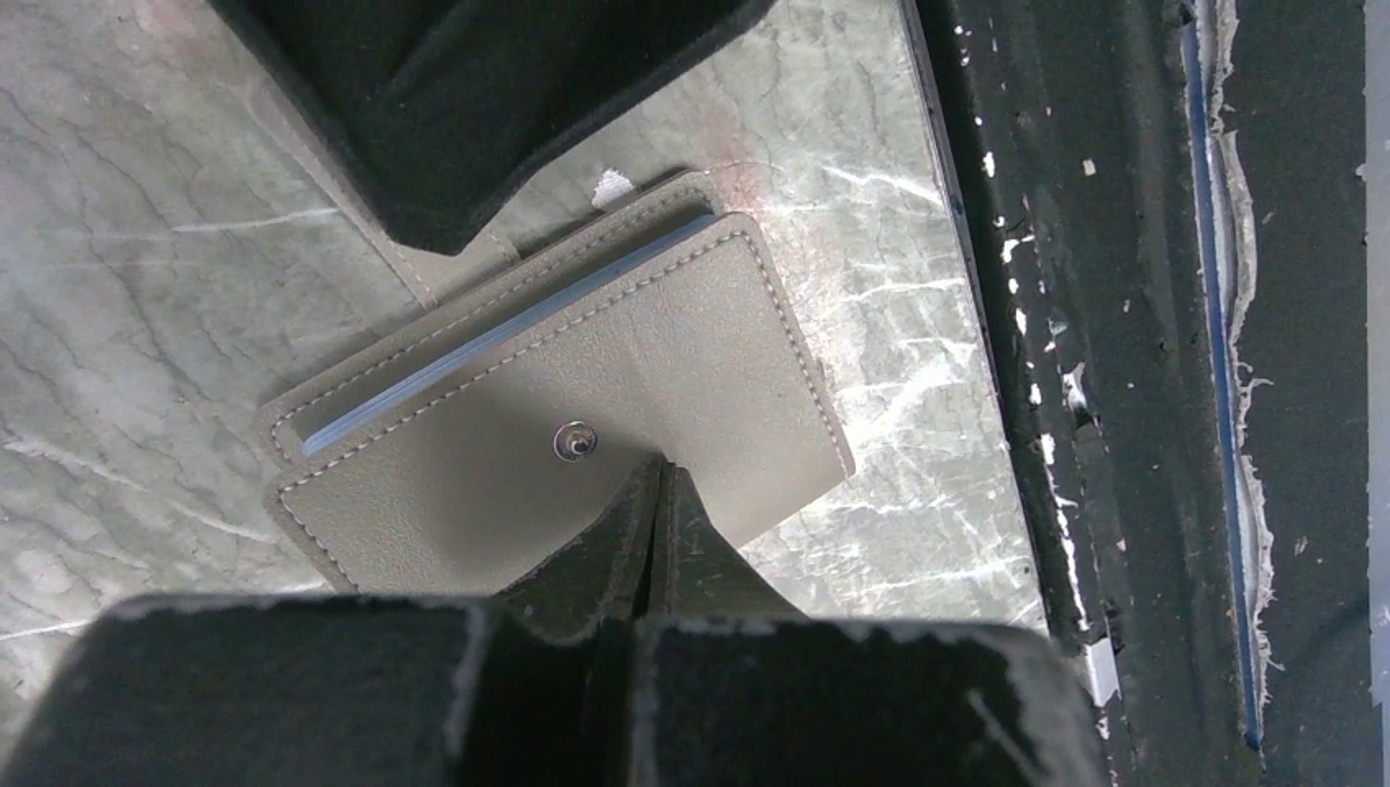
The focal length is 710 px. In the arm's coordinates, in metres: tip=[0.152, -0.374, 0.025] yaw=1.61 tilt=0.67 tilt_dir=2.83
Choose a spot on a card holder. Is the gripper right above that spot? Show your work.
Card holder: pixel (663, 368)
Where the gripper would land: (647, 453)
Gap right in the picture ≈ 0.002 m
Gap up in the picture ≈ 0.023 m
Picture right, in the arm's axes = (cos(yaw), sin(yaw)) = (cos(1.61), sin(1.61)) = (-0.039, 0.999)
Picture up, in the arm's axes = (-sin(yaw), cos(yaw)) = (-0.999, -0.039)
Move = gap right * picture right + gap up * picture up = 0.002 * (-0.039, 0.999) + 0.023 * (-0.999, -0.039) = (-0.023, 0.001) m
New position = tip + move = (0.152, -0.374) + (-0.023, 0.001) = (0.129, -0.373) m
Distance to move = sqrt((-0.023)^2 + 0.001^2) = 0.023 m
Lined up (within 0.02 m)? 0.023 >= 0.02, so no
